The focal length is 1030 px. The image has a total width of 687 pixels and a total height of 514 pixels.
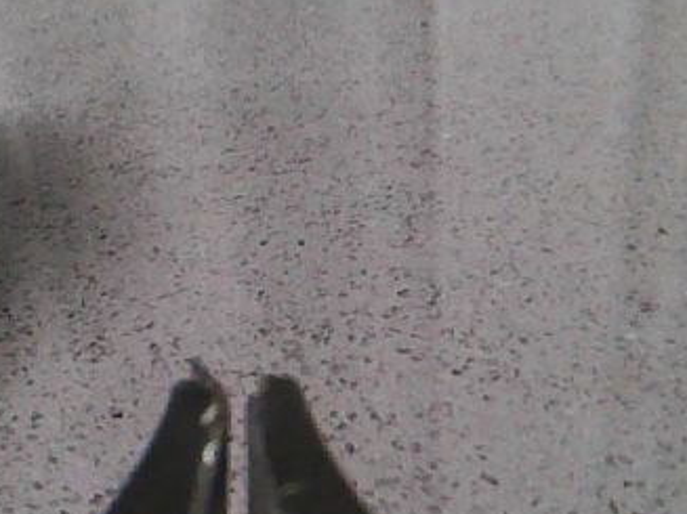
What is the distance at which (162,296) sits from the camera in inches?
11.49

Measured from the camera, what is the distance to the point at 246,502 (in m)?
0.10

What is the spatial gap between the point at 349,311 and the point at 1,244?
117 mm

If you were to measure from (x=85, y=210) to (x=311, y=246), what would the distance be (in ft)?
0.26

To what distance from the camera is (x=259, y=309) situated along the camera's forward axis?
28.5 centimetres

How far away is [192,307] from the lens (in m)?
0.29

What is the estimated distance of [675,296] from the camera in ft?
0.93

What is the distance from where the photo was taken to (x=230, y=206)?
13.09 inches

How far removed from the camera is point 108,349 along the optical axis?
273 mm

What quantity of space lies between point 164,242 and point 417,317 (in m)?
0.09

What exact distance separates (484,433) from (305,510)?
0.530 feet

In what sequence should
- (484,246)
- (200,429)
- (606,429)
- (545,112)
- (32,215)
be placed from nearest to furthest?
(200,429) → (606,429) → (484,246) → (32,215) → (545,112)

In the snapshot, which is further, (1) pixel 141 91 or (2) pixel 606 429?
(1) pixel 141 91

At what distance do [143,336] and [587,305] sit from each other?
118 millimetres

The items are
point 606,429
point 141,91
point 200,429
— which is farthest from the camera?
point 141,91

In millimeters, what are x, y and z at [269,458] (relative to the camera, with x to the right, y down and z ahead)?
(-7, 18, 95)

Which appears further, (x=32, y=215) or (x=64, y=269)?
(x=32, y=215)

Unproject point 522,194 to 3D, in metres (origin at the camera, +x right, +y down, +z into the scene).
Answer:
(0.055, -0.020, 0.330)

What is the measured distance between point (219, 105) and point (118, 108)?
0.04m

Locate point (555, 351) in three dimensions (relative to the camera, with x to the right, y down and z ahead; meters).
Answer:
(0.052, 0.023, 0.267)

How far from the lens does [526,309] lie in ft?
0.92

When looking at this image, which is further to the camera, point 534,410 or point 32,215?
point 32,215

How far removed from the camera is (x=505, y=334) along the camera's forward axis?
0.27 meters
